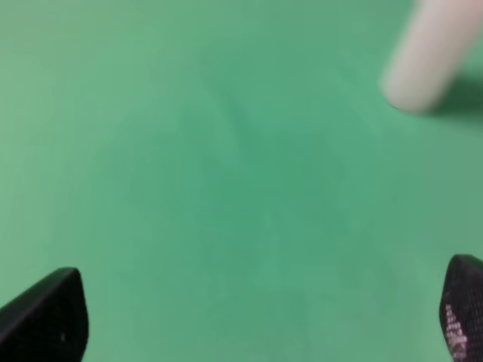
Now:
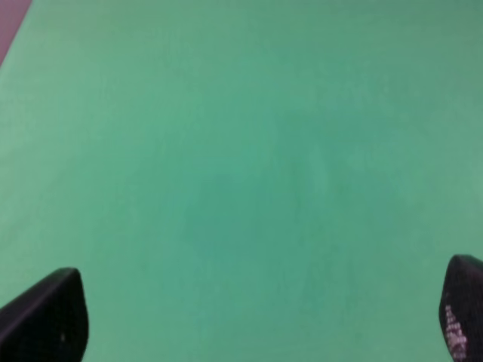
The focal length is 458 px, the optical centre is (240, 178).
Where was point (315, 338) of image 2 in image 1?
[251, 294]
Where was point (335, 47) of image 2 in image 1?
out of view
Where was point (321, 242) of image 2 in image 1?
[234, 197]
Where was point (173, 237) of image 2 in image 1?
[79, 241]
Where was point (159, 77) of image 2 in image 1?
[11, 68]
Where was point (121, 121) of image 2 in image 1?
out of view
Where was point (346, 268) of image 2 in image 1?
[264, 215]
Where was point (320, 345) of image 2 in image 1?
[257, 299]
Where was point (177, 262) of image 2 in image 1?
[92, 265]
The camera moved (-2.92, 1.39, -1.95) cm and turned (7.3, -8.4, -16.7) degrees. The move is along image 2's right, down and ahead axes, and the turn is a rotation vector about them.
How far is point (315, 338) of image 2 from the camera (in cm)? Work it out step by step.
In image 1: (251, 294)
Lens distortion: small
Without the rotation = (251, 294) rotated by (-7.3, 8.4, 16.7) degrees = (275, 367)
Shift in x = 275 - 315 = -40 px
Pixels from centre = 275 - 240 = 35 px
Depth = (focal length · move right - pixels from centre · move ahead) / shift = (458 · (-2.92) - 35 · (-1.95)) / (-40) = (-1337.36 - (-68.25)) / (-40) = -1269.11 / (-40) = 31.7 cm
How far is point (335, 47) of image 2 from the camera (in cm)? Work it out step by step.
In image 1: out of view, so can't triangulate
Depth ≈ 48.6 cm
